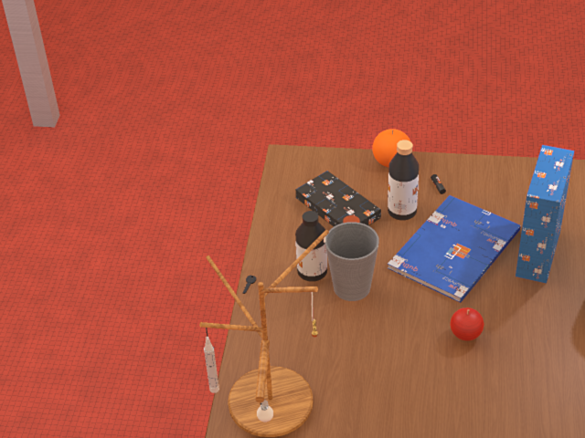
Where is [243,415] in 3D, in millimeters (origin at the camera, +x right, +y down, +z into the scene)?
(-83, 335, 1912)

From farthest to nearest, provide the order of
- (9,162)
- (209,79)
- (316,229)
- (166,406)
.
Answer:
1. (209,79)
2. (9,162)
3. (166,406)
4. (316,229)

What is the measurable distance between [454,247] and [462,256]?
0.028m

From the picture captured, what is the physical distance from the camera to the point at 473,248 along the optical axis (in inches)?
85.97

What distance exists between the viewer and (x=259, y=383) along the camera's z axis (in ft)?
5.727

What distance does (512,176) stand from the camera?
7.717 ft

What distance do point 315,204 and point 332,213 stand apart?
0.144ft

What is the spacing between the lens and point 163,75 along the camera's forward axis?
12.826ft

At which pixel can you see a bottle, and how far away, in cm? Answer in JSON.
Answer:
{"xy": [403, 182], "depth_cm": 219.9}

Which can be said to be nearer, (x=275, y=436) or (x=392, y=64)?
(x=275, y=436)

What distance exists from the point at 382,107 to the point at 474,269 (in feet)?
5.431

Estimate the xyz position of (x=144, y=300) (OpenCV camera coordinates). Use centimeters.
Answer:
(-41.2, 22.8, 313.3)

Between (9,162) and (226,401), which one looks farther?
(9,162)

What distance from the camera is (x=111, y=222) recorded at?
337.3 centimetres

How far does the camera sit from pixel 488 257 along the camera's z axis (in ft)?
7.100

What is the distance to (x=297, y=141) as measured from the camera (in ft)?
11.860

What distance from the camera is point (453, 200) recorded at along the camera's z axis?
90.03 inches

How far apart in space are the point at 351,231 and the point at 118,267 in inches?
57.89

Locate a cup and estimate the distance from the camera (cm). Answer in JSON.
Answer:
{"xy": [352, 270], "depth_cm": 184.3}
